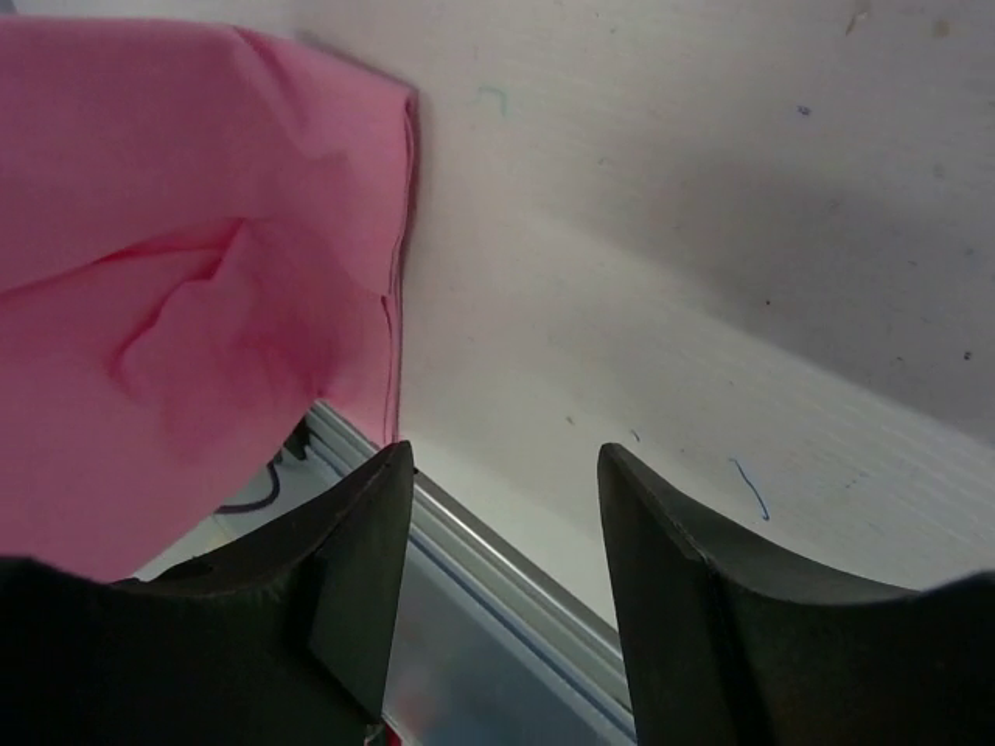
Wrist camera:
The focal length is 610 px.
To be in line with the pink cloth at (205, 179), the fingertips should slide 13 cm left.
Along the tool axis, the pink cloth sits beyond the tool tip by 15 cm.
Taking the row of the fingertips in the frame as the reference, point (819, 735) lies below it.
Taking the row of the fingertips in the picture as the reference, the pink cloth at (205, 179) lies above it.
